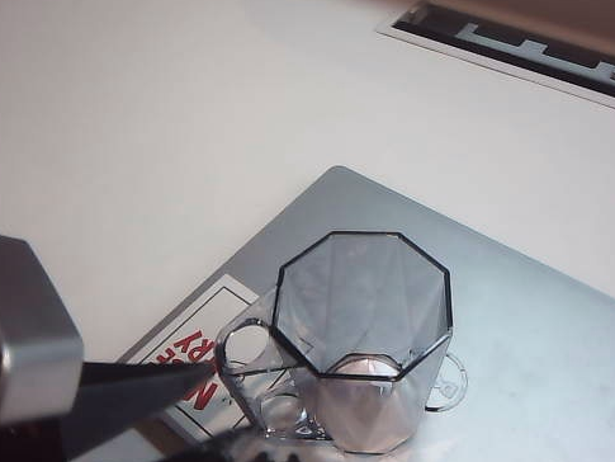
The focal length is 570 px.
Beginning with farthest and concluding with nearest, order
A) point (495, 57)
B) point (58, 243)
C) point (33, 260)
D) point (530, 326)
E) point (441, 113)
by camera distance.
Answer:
point (495, 57)
point (441, 113)
point (58, 243)
point (530, 326)
point (33, 260)

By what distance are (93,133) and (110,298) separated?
0.196 metres

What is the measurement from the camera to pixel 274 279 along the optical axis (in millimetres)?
389

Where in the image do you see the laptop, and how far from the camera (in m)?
(554,433), 0.302 m

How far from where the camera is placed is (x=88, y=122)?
21.96 inches

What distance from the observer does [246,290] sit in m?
0.385

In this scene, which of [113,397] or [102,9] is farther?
[102,9]

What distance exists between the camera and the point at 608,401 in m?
0.310

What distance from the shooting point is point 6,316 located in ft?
0.486

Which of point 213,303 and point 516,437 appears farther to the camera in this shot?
point 213,303

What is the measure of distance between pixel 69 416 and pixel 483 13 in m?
0.570

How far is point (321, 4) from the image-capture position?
26.07 inches

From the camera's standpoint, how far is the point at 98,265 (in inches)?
17.29

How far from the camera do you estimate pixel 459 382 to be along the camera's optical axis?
326 millimetres

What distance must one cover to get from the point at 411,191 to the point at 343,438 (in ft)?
0.732

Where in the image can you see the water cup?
(364, 333)

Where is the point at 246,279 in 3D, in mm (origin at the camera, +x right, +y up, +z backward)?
(-41, -33, -390)

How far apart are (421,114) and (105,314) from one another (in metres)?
0.313

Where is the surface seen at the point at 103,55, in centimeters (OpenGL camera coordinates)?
(-21.6, 18.6, -63.4)
